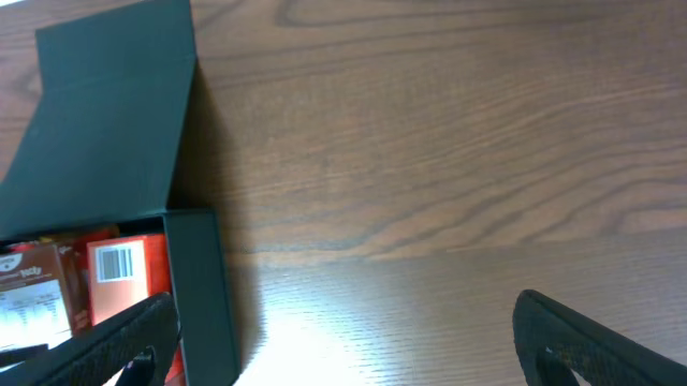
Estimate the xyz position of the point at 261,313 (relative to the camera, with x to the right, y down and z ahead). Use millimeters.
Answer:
(-81, 126, 359)

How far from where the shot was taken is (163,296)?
0.300 ft

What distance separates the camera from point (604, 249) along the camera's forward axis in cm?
30.3

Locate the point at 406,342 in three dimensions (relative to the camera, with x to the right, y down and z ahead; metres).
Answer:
(0.063, 0.145, 0.333)

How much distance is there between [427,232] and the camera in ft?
1.082

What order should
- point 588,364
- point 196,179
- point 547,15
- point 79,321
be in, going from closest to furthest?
1. point 588,364
2. point 79,321
3. point 547,15
4. point 196,179

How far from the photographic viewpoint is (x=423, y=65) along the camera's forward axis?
332 mm

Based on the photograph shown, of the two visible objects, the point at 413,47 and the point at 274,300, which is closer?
the point at 413,47

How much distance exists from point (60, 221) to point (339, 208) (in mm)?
252

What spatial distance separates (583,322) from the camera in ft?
0.234

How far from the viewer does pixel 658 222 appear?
296mm

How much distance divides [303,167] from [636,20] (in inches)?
12.74

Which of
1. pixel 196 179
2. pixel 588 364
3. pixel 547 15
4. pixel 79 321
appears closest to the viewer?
pixel 588 364

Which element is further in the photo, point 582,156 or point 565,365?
point 582,156

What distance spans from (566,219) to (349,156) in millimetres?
205

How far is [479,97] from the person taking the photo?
322 mm

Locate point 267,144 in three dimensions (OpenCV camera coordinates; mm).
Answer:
(-74, -49, 359)

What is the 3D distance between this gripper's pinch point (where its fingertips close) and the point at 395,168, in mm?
253

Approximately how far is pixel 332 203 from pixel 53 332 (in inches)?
10.19

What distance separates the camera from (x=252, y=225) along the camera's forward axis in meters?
0.361

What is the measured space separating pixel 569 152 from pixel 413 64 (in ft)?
0.531

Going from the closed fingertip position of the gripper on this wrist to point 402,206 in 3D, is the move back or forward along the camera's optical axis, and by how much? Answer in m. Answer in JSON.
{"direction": "forward", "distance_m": 0.239}

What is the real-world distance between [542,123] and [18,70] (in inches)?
22.99

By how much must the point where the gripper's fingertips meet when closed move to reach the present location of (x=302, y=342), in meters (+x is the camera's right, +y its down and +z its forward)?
(-0.038, 0.118, 0.256)

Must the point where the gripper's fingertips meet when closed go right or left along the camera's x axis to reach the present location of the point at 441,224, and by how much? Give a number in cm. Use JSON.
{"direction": "right", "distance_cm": 9.6}

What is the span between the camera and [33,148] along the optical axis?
14.19 inches

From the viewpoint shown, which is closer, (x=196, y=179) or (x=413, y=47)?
(x=413, y=47)
